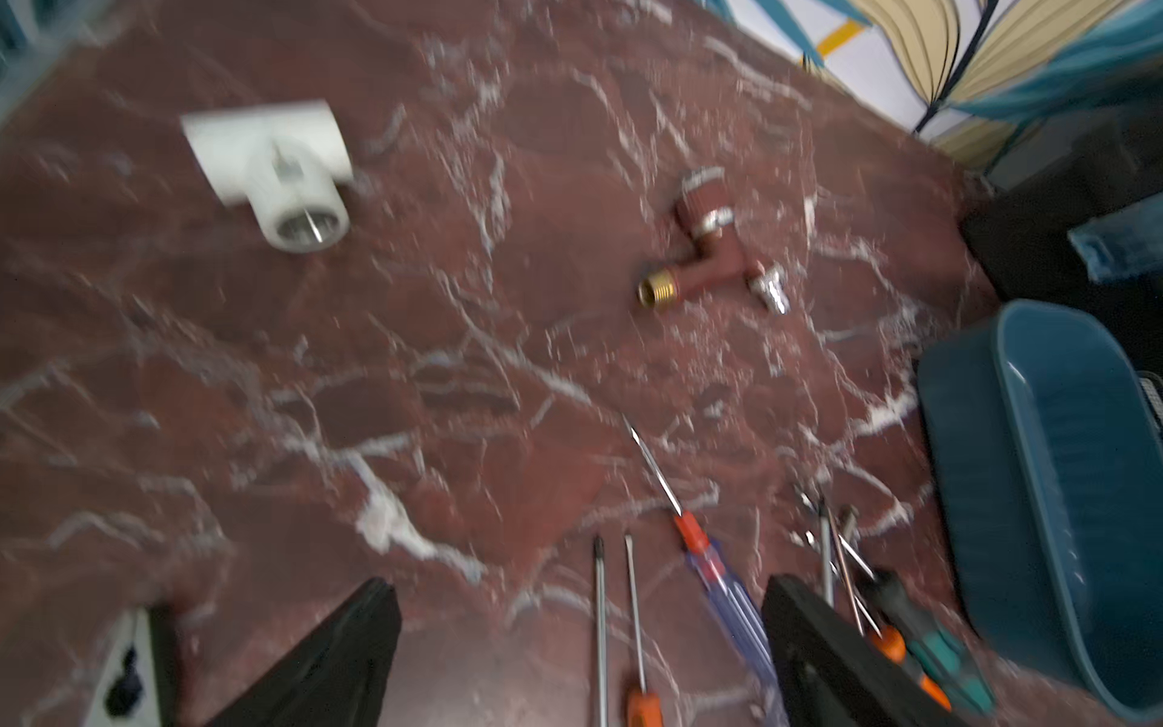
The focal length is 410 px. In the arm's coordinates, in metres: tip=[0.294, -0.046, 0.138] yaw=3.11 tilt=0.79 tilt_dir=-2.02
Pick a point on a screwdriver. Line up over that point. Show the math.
Screwdriver: at (728, 597)
Where the gripper would land: (485, 523)
Gap right in the picture ≈ 0.138 m
Gap up in the picture ≈ -0.042 m
Picture right, in the arm's axes = (cos(yaw), sin(yaw)) = (cos(3.11), sin(3.11)) = (-1.000, 0.032)
Picture up, in the arm's axes = (-sin(yaw), cos(yaw)) = (-0.032, -1.000)
Move = gap right × picture right + gap up × picture up = 0.138 × (-1.000, 0.032) + (-0.042) × (-0.032, -1.000) = (-0.137, 0.046) m
Target = tip + move = (0.294, -0.046) + (-0.137, 0.046) = (0.157, 0.000) m
Length of the move = √((-0.137)² + 0.046²) = 0.145 m
Lined up to begin with (within 0.02 m)? 0.145 ≥ 0.02, so no
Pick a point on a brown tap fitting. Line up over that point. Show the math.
Brown tap fitting: at (704, 210)
Where the gripper would land: (485, 523)
Gap right in the picture ≈ 0.133 m
Gap up in the picture ≈ 0.185 m
Picture right, in the arm's axes = (cos(yaw), sin(yaw)) = (cos(3.11), sin(3.11)) = (-1.000, 0.032)
Picture up, in the arm's axes = (-sin(yaw), cos(yaw)) = (-0.032, -1.000)
Move = gap right × picture right + gap up × picture up = 0.133 × (-1.000, 0.032) + 0.185 × (-0.032, -1.000) = (-0.139, -0.181) m
Target = tip + move = (0.294, -0.046) + (-0.139, -0.181) = (0.155, -0.227) m
Length of the move = √((-0.139)² + (-0.181)²) = 0.228 m
Lined up to begin with (within 0.02 m)? 0.228 ≥ 0.02, so no
